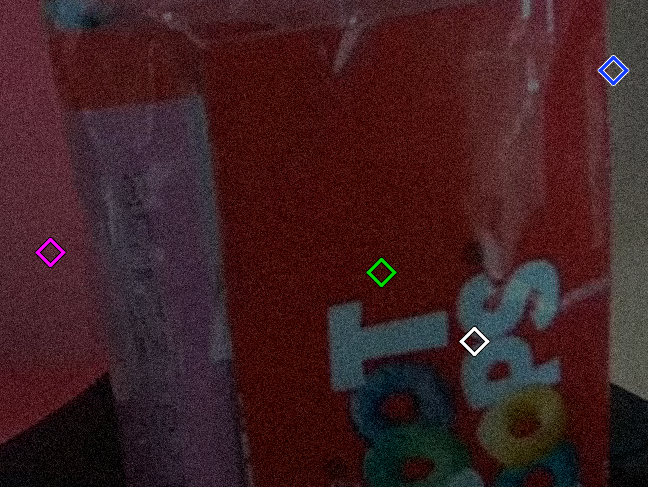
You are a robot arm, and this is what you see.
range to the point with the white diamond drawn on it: 56 mm
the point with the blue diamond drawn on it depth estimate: 222 mm
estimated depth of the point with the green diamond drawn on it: 54 mm
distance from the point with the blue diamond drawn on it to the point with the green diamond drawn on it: 201 mm
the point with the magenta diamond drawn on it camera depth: 222 mm
